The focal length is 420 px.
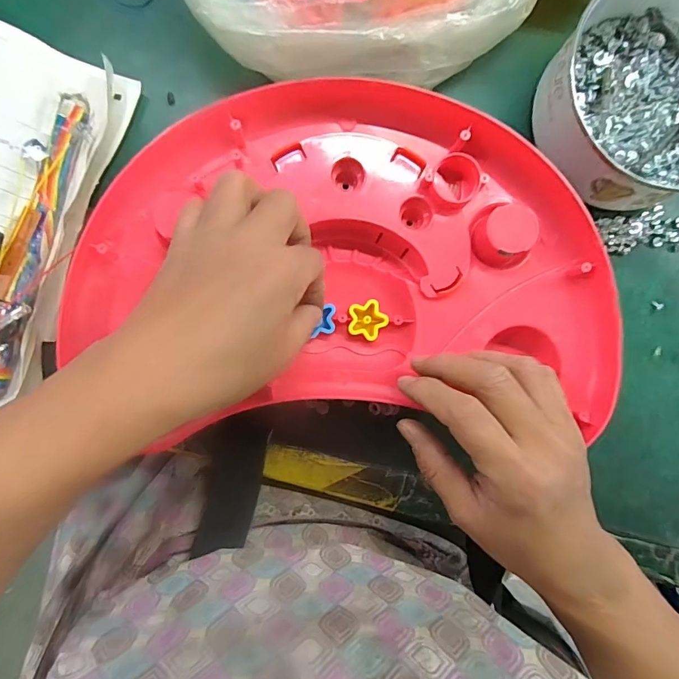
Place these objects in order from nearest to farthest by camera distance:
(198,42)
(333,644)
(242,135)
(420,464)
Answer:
(333,644) → (420,464) → (242,135) → (198,42)

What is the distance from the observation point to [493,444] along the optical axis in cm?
20.8

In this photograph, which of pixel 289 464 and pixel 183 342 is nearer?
pixel 183 342

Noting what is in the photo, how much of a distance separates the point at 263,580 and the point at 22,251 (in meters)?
0.266

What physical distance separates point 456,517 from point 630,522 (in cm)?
18.5

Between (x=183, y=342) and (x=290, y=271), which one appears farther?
(x=290, y=271)

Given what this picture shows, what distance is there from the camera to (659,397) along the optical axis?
13.09 inches

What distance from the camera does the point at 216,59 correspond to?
320 millimetres

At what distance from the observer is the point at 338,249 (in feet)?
0.985

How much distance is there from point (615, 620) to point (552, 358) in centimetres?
15.3

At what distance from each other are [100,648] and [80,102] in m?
0.324

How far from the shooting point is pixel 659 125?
0.321 m

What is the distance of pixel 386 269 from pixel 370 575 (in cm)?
18.9

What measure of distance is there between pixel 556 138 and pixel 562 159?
1.6 cm

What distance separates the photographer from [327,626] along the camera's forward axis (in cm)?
16.9

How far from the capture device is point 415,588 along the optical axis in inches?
7.94

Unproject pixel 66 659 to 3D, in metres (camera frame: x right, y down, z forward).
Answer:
(-0.110, 0.129, 0.153)

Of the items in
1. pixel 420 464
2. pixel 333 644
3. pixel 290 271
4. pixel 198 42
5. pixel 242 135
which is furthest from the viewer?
pixel 198 42

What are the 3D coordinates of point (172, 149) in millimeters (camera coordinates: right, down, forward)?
(-104, -116, 261)

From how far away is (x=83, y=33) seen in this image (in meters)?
0.296

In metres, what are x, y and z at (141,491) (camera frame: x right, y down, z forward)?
(-0.158, 0.122, 0.316)

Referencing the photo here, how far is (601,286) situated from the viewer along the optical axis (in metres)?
0.279

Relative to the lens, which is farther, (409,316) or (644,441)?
(644,441)
